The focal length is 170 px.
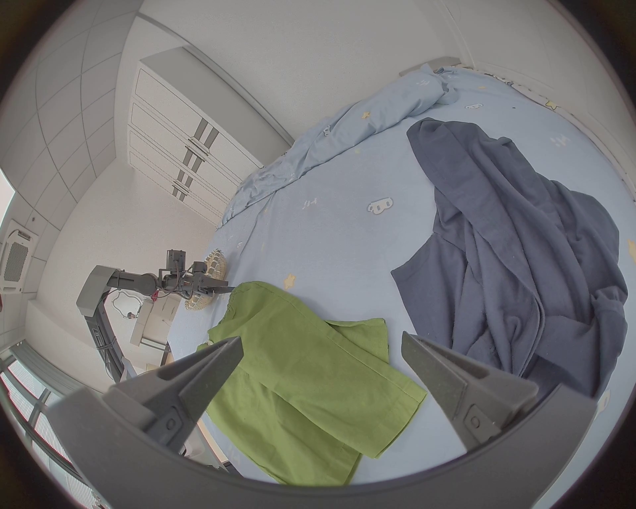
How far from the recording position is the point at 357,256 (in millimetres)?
281

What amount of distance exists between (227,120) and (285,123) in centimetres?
56.3

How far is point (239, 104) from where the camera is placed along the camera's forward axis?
114.0cm

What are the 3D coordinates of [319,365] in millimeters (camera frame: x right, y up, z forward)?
(3, -140, 196)

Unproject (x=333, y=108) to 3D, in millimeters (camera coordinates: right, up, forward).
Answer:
(134, 1242, 1184)

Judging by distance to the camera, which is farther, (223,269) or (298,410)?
(223,269)

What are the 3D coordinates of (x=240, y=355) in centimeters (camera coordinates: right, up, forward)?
(-4.4, -5.8, 8.6)

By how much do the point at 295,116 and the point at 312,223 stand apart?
4.935 feet

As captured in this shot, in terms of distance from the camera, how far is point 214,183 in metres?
1.560

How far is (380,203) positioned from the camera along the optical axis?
12.06 inches

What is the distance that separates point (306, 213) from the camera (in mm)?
463

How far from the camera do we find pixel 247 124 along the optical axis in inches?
47.16

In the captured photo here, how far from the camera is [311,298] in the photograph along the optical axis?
297 mm

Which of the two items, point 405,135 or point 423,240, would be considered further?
point 405,135

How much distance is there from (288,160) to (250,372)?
78.3 centimetres

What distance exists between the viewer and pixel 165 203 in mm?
1935

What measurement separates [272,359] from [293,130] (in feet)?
6.034

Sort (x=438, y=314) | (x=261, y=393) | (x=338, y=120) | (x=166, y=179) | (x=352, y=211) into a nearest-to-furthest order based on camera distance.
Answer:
(x=438, y=314), (x=261, y=393), (x=352, y=211), (x=338, y=120), (x=166, y=179)

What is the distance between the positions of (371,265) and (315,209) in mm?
246

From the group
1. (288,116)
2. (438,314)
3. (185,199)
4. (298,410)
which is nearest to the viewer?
(438,314)

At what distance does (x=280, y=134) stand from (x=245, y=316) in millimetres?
1776

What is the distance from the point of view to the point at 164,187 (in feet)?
5.632

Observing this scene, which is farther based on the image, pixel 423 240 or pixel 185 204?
pixel 185 204
